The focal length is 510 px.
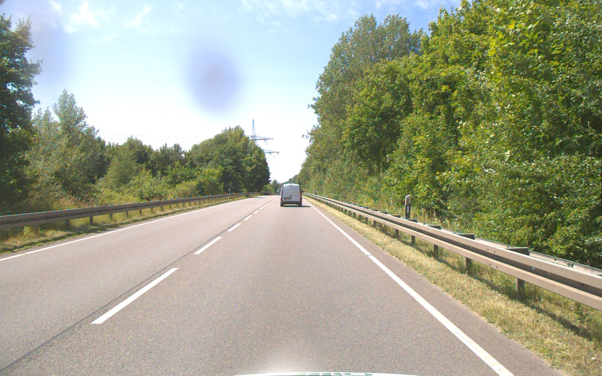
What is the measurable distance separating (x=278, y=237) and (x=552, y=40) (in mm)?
9619

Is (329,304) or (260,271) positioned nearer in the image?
(329,304)

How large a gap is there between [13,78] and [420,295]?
1675 centimetres

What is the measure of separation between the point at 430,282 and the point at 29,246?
32.8 feet

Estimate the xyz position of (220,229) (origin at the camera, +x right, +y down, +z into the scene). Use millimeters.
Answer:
(-3071, 1543, 18242)

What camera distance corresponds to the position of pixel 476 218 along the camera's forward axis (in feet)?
48.2

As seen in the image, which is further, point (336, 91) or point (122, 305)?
point (336, 91)

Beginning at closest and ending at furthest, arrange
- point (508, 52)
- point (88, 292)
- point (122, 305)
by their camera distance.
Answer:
point (122, 305), point (88, 292), point (508, 52)

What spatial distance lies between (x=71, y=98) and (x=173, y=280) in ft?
81.7

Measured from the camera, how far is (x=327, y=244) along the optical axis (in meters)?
13.5

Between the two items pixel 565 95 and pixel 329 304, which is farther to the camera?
pixel 565 95

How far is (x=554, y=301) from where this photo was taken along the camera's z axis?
6599 mm

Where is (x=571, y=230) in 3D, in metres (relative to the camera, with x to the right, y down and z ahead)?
(4.22, 0.69, 8.04)

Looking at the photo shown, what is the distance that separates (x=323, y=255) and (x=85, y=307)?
584cm

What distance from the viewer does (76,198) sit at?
28.4 meters

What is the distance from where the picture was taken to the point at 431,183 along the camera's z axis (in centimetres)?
2395

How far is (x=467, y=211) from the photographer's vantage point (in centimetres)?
1679

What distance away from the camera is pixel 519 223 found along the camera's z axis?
9918 mm

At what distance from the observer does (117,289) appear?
7.57 metres

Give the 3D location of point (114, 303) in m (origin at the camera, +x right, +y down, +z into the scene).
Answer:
(-2.52, 1.48, 6.64)

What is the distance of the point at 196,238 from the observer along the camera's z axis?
48.5 feet

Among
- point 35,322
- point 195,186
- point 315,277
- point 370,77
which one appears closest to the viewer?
point 35,322

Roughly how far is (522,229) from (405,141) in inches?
783
